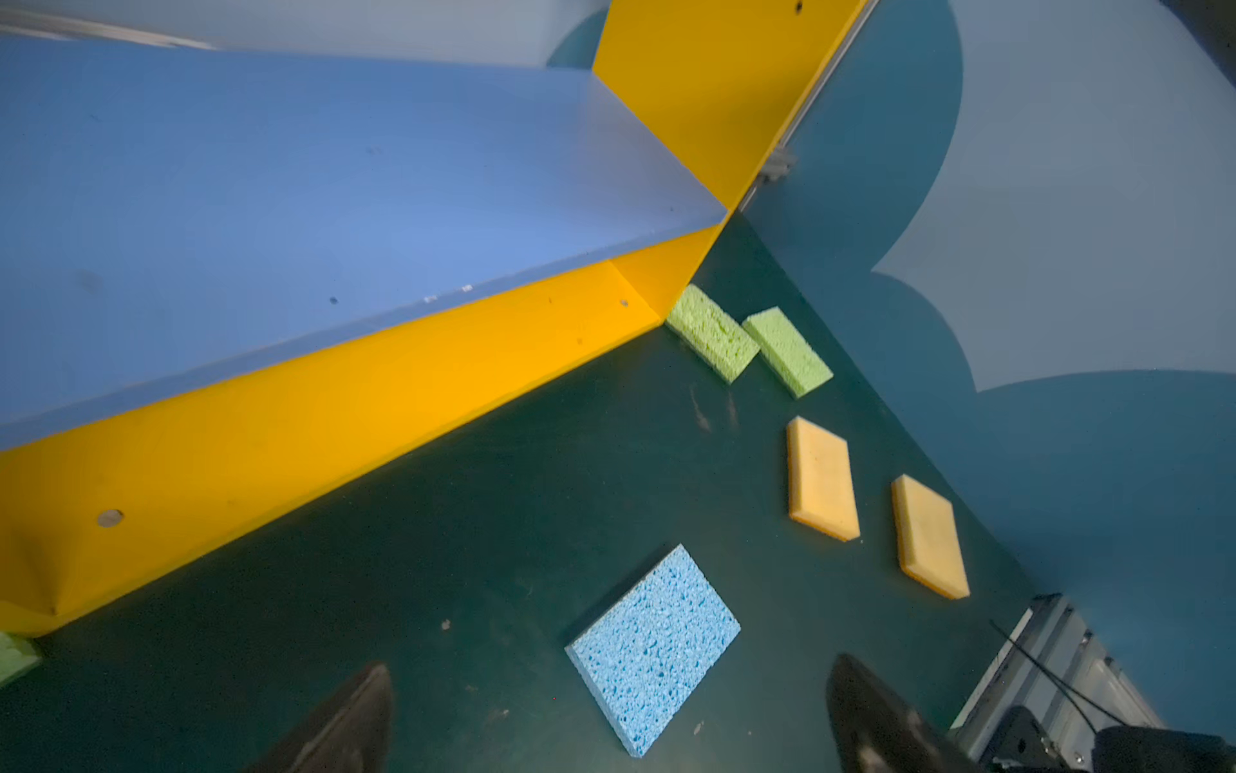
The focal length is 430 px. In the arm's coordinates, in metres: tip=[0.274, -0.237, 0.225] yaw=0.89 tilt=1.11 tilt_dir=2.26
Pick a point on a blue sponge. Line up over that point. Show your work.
Blue sponge: at (652, 646)
Where the gripper would land: (468, 722)
Gap right in the picture ≈ 0.116 m
Gap up in the picture ≈ 0.041 m
Picture right, in the arm's axes = (cos(yaw), sin(yaw)) = (cos(0.89), sin(0.89)) = (0.629, 0.777)
Picture up, in the arm's axes = (-sin(yaw), cos(yaw)) = (-0.777, 0.629)
Move = gap right · picture right + gap up · picture up = 0.116 · (0.629, 0.777) + 0.041 · (-0.777, 0.629) = (0.041, 0.116) m
New position = tip + move = (0.274, -0.237) + (0.041, 0.116) = (0.315, -0.121) m
Length of the move = √(0.041² + 0.116²) = 0.123 m
Lined up already (within 0.02 m)? 0.123 ≥ 0.02, so no
